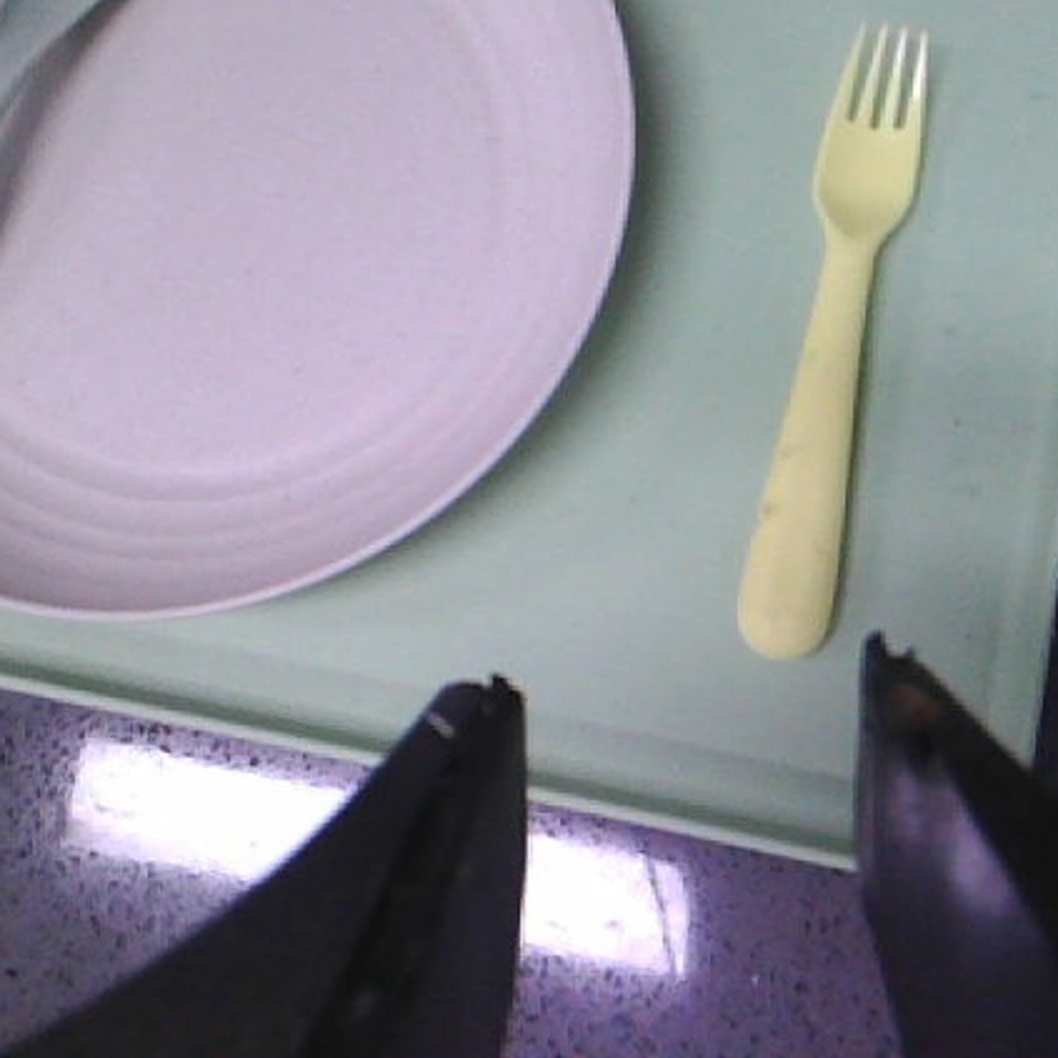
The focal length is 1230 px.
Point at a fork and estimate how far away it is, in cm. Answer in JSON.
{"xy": [866, 163], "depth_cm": 31.4}
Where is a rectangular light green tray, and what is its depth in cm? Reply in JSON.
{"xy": [579, 576], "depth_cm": 30.1}
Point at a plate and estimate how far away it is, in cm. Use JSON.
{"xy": [311, 213], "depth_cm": 32.0}
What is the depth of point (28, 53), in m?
0.32
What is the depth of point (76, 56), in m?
0.33
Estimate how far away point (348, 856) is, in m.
0.08
